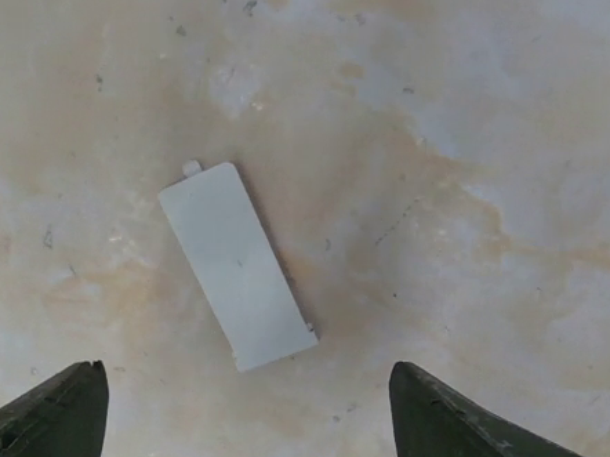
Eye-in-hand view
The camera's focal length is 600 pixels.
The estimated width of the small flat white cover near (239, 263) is 2.5 centimetres.
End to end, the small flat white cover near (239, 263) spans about 6.5 centimetres.
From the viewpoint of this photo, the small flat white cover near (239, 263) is 17.8 centimetres away.
